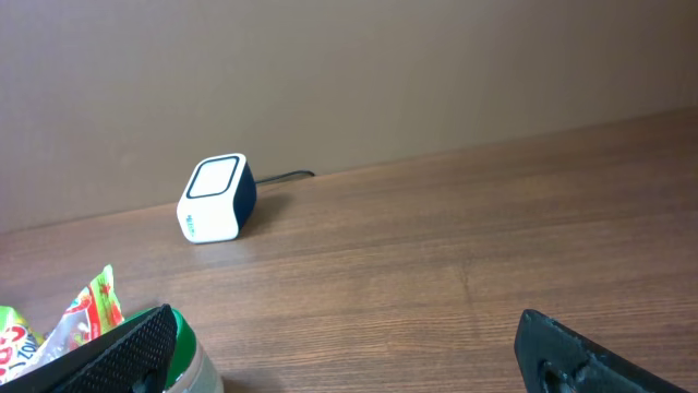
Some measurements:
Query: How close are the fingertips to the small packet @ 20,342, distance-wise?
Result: 15.5 inches
